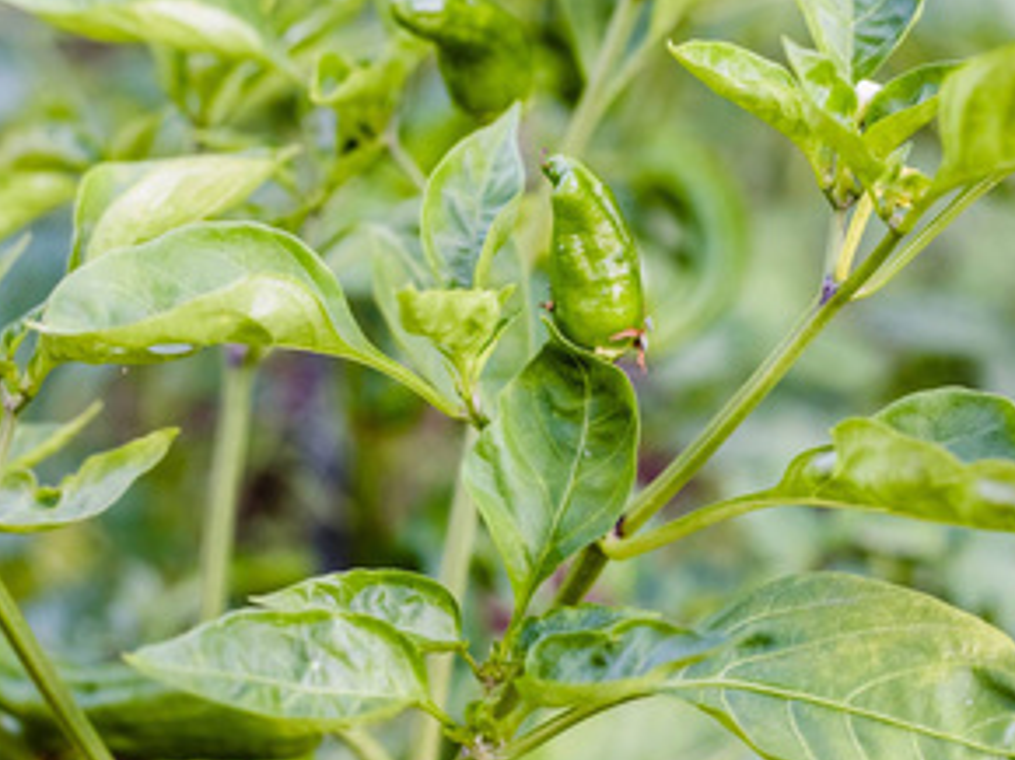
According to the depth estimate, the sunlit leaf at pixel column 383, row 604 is 0.35 m from the camera.
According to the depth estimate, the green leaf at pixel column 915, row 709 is 0.34 m from the camera.
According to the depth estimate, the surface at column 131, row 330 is 0.33 m from the camera.
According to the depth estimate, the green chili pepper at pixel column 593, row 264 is 0.35 m from the camera.
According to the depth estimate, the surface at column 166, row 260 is 0.34 m from the camera.
